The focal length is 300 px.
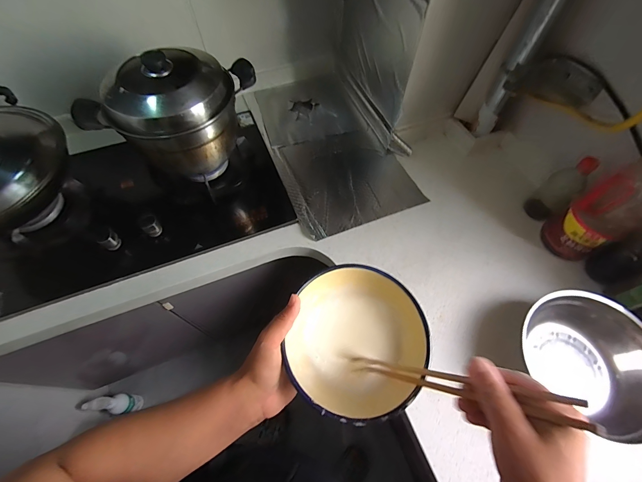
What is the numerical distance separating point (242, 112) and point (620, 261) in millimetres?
1045

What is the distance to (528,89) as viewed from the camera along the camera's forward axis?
76.2 cm

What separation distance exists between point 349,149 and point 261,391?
735mm

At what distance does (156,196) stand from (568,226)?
3.365ft

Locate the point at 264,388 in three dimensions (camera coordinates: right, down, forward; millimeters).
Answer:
(-60, 157, 322)

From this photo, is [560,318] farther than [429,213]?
No

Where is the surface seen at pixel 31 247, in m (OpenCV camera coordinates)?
(-0.710, 0.017, 0.745)

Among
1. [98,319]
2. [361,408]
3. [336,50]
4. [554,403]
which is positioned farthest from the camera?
[336,50]

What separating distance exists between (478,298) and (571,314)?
0.532 feet

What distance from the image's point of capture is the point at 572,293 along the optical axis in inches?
23.48

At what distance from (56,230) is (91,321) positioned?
25.4cm

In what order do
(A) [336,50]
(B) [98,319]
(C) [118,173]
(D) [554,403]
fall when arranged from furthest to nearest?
(A) [336,50], (C) [118,173], (B) [98,319], (D) [554,403]

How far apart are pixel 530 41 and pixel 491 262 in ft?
1.603

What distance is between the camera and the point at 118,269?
0.850 meters

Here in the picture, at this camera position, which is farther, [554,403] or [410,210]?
[410,210]

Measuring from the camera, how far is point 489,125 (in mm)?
841

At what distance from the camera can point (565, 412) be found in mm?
236

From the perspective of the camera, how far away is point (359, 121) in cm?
94.6

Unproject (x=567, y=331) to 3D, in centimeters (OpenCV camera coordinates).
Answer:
(53.6, 19.7, 66.0)

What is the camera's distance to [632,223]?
598mm

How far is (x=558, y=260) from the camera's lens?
74.6cm

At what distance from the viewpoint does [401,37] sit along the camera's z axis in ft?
2.267

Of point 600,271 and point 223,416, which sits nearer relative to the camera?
point 223,416
